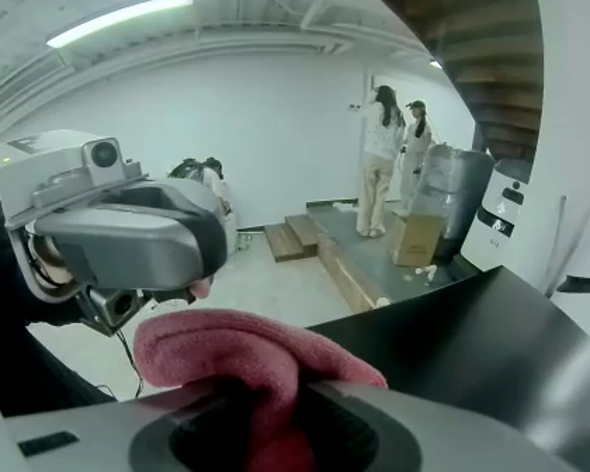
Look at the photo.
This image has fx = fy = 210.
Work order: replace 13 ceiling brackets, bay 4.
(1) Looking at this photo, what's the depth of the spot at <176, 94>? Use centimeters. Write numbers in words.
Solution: two hundred twenty-seven centimetres
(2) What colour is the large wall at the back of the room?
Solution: The back wall is white.
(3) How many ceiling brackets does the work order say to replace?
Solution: 13 ceiling brackets
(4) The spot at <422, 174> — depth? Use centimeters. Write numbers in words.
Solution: two hundred five centimetres
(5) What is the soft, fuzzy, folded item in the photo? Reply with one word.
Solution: Cloth
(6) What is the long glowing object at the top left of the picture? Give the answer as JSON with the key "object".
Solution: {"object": "ceiling light"}
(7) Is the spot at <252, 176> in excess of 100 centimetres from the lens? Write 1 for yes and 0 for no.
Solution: 1
